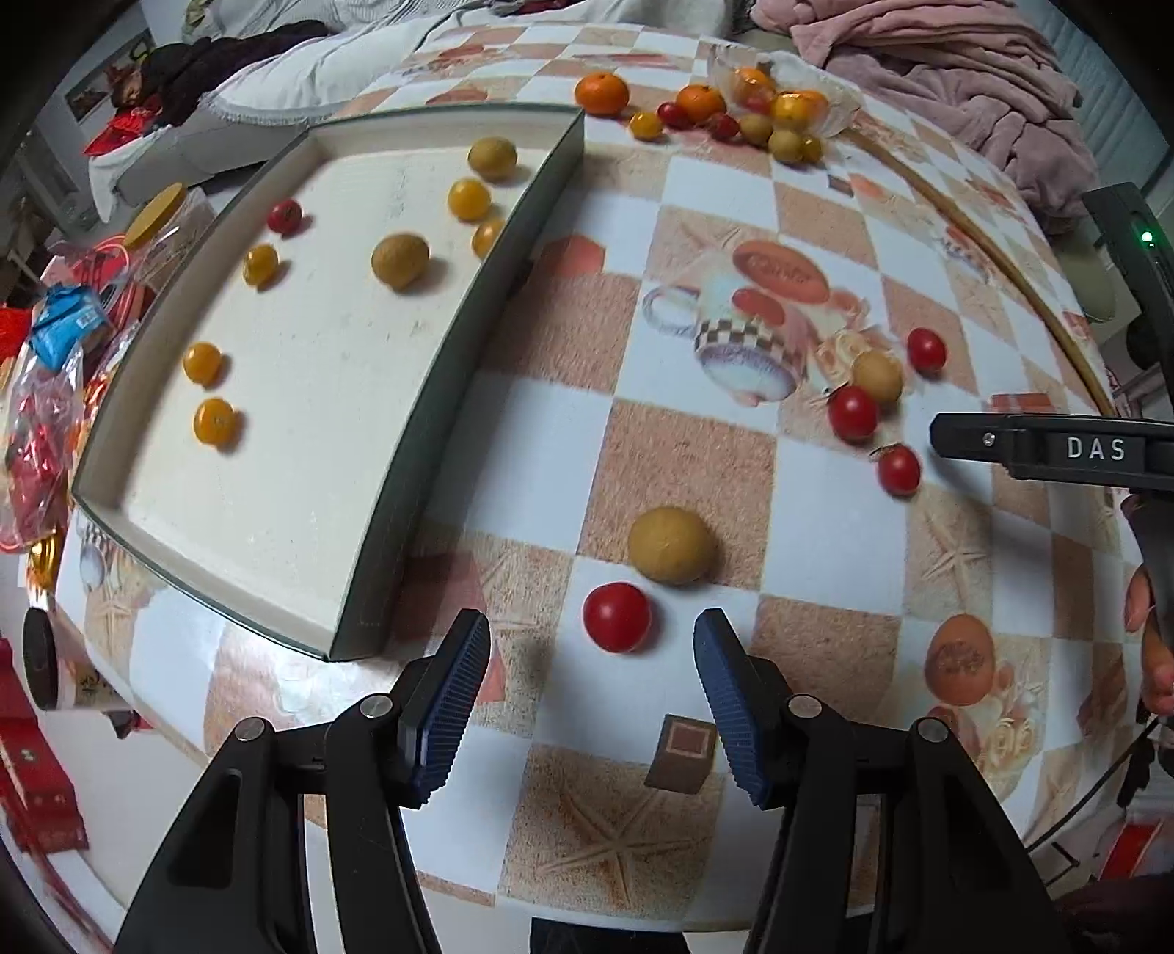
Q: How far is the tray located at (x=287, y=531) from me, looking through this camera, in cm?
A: It's about 14.5 cm away.
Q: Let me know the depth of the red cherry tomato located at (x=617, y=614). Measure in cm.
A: 12.7 cm, roughly.
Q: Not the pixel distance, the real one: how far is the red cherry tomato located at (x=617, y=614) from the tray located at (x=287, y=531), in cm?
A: approx 12.7 cm
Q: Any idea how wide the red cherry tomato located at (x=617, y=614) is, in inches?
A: That'd be about 0.8 in.
